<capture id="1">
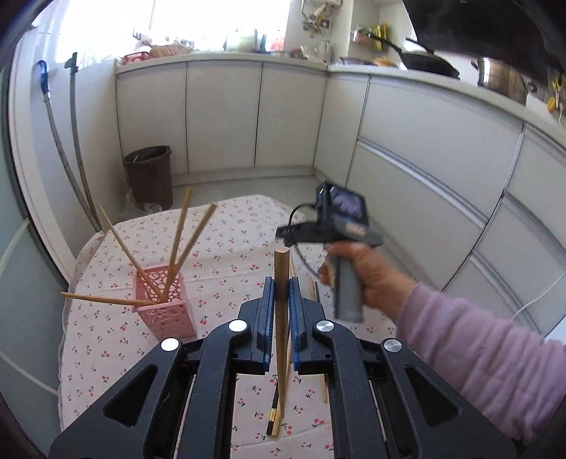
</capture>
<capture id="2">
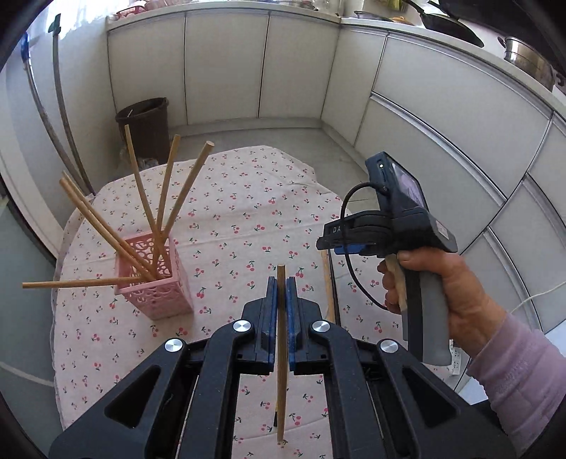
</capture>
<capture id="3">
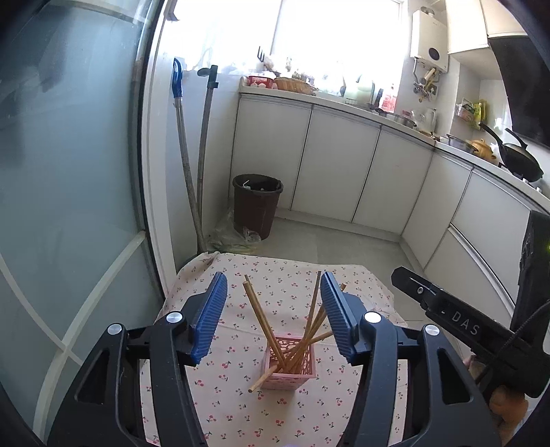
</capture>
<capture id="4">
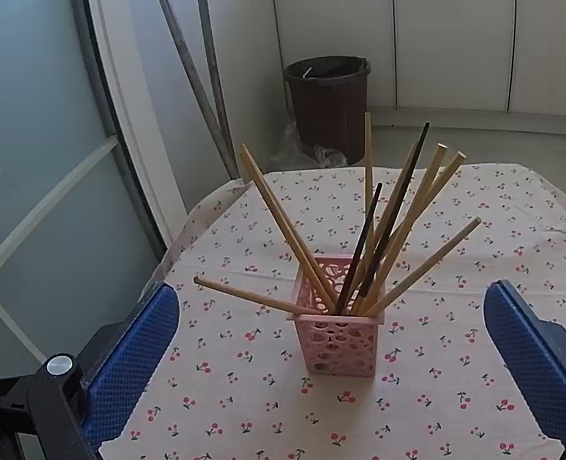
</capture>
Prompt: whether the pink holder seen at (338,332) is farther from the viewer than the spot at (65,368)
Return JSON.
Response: {"answer": true}

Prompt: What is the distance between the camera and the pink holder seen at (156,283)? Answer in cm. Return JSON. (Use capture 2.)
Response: {"answer_cm": 18.6}

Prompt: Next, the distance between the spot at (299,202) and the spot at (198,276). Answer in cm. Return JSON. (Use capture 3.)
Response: {"answer_cm": 87.1}

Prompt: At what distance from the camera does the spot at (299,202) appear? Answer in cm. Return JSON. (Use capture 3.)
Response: {"answer_cm": 127.5}

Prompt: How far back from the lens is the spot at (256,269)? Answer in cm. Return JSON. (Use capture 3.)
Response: {"answer_cm": 56.9}

